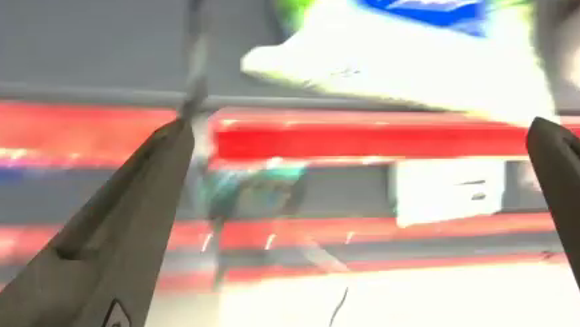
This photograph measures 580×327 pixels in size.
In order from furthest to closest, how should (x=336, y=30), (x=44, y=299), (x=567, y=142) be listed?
(x=336, y=30)
(x=567, y=142)
(x=44, y=299)

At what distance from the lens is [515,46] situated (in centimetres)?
30.1

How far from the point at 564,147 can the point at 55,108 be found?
277mm

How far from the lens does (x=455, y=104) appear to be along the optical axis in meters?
0.29

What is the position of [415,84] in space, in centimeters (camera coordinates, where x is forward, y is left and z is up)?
(28.2, -8.2, 5.1)

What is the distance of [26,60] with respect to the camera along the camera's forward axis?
0.28 meters

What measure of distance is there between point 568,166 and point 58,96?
10.94 inches

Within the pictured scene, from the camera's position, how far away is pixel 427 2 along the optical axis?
0.28 metres

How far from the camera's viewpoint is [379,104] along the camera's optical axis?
31.1cm

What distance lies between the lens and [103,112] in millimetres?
285

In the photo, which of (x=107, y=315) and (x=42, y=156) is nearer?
(x=107, y=315)

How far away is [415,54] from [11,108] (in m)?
0.25

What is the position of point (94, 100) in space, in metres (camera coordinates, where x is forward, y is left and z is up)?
(0.284, 0.120, 0.039)

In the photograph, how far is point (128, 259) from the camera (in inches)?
3.47

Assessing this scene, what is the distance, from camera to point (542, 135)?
0.11m

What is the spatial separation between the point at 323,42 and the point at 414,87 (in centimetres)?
6.8

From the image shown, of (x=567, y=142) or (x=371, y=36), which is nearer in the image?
(x=567, y=142)

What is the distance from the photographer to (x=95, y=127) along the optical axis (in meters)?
0.29

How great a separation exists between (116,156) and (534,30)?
0.35 m

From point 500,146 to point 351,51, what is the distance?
164 mm

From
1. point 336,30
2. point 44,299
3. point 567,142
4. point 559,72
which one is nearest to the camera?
point 44,299

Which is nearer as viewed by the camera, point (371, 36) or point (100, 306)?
point (100, 306)

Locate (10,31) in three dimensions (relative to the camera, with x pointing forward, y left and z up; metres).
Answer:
(0.289, 0.174, 0.083)
